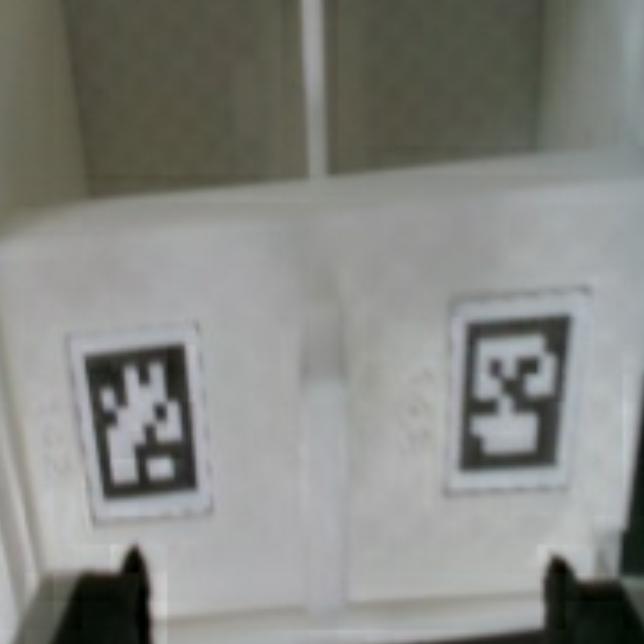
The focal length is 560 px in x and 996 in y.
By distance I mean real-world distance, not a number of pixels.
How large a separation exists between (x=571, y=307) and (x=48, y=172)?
114 millimetres

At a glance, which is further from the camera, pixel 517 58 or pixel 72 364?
pixel 517 58

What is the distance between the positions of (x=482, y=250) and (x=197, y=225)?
0.052 m

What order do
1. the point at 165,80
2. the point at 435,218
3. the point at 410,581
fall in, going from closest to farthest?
1. the point at 435,218
2. the point at 410,581
3. the point at 165,80

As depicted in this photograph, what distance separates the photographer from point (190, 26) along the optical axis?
0.471ft

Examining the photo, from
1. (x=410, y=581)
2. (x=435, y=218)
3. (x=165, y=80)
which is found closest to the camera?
(x=435, y=218)

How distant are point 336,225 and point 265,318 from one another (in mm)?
17

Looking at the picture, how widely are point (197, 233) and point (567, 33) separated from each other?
0.301 feet

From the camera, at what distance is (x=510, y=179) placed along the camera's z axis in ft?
0.338

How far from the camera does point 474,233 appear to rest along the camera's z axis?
103 mm

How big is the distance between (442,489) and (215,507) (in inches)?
1.88

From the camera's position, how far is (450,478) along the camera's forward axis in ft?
0.384

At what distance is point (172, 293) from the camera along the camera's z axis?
0.346ft

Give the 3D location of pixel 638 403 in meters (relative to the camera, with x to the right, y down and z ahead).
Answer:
(0.063, 0.009, 0.113)

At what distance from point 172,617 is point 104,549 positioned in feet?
0.056

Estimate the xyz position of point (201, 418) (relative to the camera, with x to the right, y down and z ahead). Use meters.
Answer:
(-0.024, 0.011, 0.113)

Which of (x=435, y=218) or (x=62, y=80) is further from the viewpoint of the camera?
(x=62, y=80)

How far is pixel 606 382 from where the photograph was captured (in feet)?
0.366

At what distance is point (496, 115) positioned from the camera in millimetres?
154

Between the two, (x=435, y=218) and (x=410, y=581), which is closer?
(x=435, y=218)

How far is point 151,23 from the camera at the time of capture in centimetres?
14.3

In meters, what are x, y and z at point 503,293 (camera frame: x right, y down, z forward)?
(0.034, -0.003, 0.106)

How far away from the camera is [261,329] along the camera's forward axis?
10.8cm
